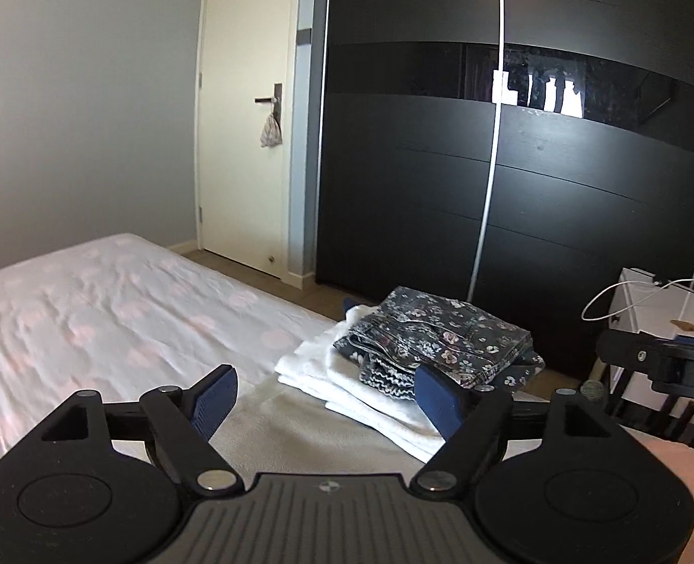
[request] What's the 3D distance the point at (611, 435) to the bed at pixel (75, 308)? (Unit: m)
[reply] It comes to 0.944 m.
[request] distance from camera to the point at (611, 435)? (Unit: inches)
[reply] About 2.6 in from the camera.
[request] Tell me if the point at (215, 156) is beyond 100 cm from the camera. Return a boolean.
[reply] true
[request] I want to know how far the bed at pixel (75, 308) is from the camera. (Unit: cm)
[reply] The camera is 70.6 cm from the bed at pixel (75, 308).
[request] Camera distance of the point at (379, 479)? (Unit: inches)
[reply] About 2.4 in.
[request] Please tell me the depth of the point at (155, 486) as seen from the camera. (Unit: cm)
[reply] The camera is 5.3 cm from the point at (155, 486).
